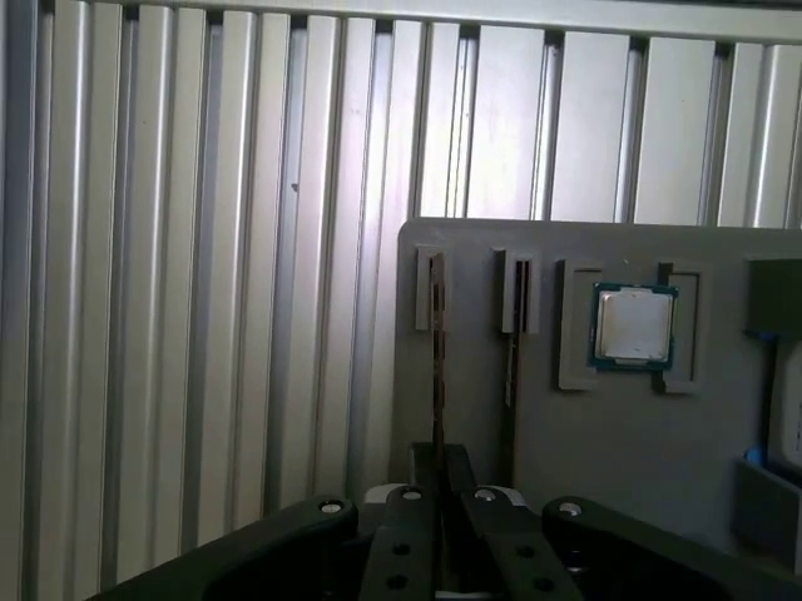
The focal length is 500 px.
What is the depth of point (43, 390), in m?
0.239
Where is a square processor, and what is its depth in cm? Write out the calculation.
Position in the image: (633, 316)
Edge pixels: (630, 369), (635, 286)
Span in the image = sqrt((635 - 630)^2 + (369 - 286)^2) = 83 px
True span ≈ 3.6 cm
Distance from the camera = focal length * true span / span in the image = 500 * 3.6 / 83 = 21.7 cm
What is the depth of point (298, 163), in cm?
23.2
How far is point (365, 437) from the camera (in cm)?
23.7
